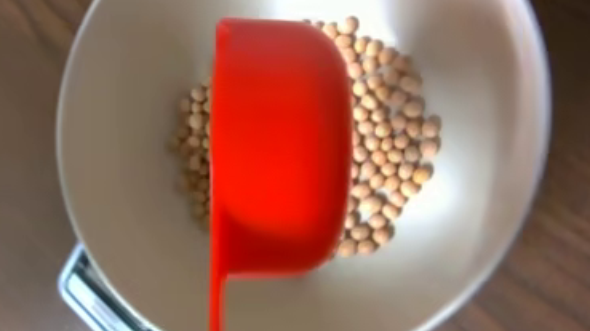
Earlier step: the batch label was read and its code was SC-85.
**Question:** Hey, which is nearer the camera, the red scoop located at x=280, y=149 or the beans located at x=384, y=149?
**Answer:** red scoop

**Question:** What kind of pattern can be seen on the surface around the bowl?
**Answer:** The surface has a brown wood-grain pattern.

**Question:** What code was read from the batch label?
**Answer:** The code on the batch label was SC-85.

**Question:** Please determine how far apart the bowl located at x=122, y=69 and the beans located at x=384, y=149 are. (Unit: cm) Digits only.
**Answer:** 11.3

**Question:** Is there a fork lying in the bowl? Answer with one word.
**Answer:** No

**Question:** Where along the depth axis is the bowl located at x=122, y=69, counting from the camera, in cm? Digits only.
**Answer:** 21.0

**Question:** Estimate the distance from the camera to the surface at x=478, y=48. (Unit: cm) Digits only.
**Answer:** 18.6

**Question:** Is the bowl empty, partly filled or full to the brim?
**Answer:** The bowl is only partly filled.

